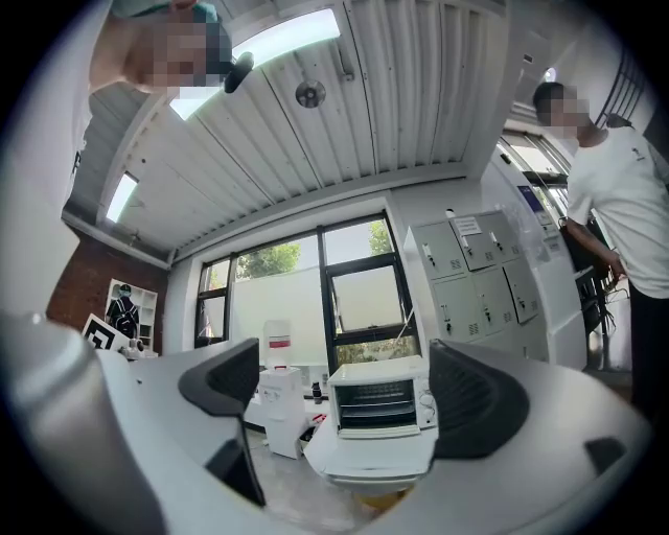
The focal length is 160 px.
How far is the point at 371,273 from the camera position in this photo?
1942mm

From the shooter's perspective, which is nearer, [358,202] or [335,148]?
[335,148]

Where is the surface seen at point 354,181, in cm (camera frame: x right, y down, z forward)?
(20.7, -109.6, 185.9)

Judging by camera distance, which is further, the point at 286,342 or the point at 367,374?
the point at 286,342

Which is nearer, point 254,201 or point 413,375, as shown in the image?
point 413,375

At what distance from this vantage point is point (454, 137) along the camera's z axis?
4.293 feet

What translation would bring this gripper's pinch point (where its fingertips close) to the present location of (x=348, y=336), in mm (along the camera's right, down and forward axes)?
(116, 705, 1529)

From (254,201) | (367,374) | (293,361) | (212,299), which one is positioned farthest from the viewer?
(212,299)

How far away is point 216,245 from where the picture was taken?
2.364 meters

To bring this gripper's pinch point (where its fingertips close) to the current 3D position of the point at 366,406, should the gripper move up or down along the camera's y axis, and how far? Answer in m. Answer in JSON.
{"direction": "down", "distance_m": 0.561}

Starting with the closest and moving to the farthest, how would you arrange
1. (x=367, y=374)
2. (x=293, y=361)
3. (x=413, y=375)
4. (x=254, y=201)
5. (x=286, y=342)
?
(x=413, y=375) < (x=367, y=374) < (x=286, y=342) < (x=293, y=361) < (x=254, y=201)

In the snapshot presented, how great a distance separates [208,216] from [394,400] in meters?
3.126

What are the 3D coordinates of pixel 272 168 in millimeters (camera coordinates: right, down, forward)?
(-774, -1154, 1595)

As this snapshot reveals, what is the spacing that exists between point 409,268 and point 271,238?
2004 millimetres

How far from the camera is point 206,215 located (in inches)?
79.70

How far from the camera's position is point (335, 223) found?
2209 millimetres

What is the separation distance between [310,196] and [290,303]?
1.434m

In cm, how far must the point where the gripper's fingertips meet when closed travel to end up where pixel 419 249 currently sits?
112.6

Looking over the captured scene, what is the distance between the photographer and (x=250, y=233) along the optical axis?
2.191 metres

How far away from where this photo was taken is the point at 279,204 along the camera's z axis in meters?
2.066

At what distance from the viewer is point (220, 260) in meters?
2.672

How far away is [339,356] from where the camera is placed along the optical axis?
67.15 inches

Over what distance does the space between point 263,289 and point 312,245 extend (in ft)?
3.205

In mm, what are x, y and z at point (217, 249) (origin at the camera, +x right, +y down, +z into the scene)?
(-2125, -322, 2387)

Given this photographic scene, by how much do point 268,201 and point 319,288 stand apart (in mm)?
1436

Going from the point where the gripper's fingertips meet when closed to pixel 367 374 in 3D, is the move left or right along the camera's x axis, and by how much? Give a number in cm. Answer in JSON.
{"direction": "right", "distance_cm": 12.6}

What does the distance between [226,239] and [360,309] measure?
2.407 m
